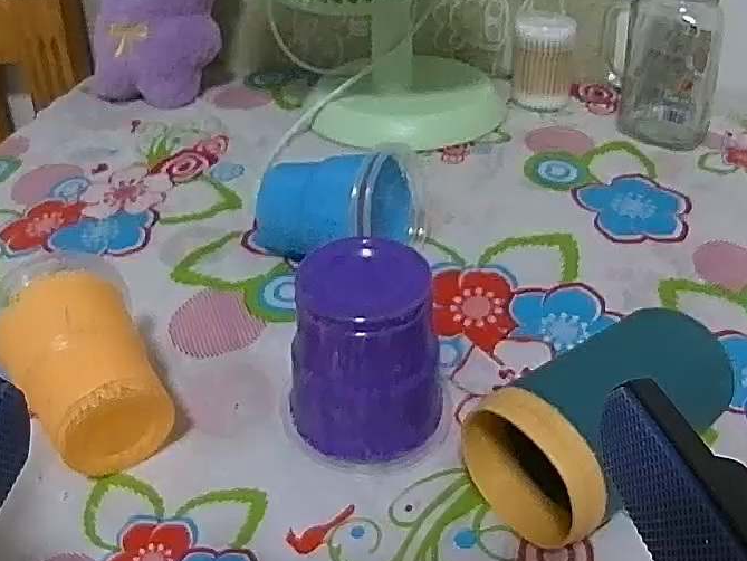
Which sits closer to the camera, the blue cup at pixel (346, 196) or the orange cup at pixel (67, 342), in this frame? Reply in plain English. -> The orange cup, I think.
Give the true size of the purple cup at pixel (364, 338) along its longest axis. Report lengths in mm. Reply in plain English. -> My estimate is 93 millimeters.
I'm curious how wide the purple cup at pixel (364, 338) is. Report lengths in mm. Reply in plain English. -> Around 57 millimeters, I'd say.
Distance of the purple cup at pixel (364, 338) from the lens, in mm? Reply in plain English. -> Close to 245 millimeters.
